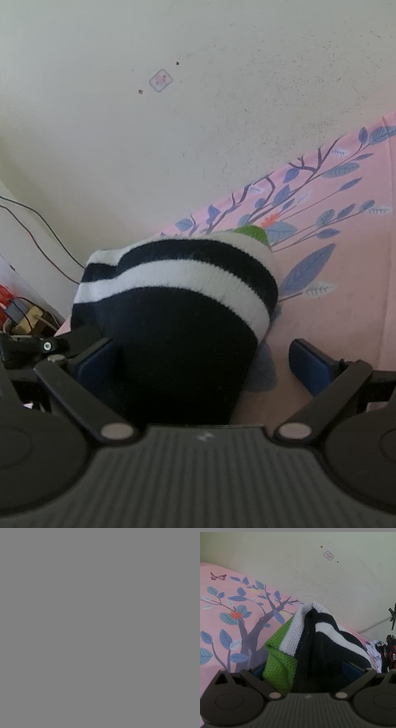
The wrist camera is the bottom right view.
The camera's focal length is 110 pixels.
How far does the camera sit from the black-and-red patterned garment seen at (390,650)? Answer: 36.6 cm
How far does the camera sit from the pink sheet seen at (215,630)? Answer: 13.8 cm
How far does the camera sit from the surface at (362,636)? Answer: 55.7 cm
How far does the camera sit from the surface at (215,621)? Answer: 14.9 cm
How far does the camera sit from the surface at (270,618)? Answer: 24.7 cm
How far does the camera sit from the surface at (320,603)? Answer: 43.3 cm
